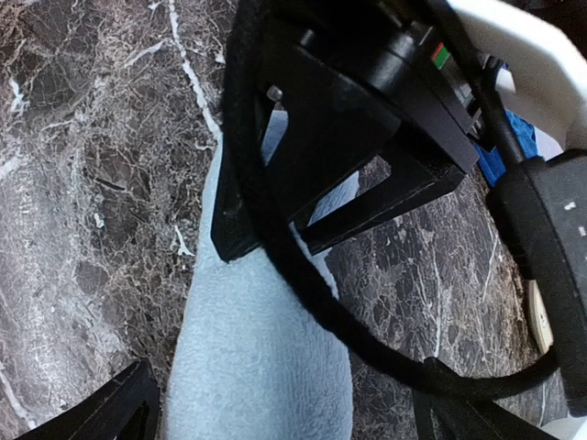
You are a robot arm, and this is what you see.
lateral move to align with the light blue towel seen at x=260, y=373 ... 0.8 cm to the left
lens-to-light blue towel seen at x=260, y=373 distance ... 8.5 cm
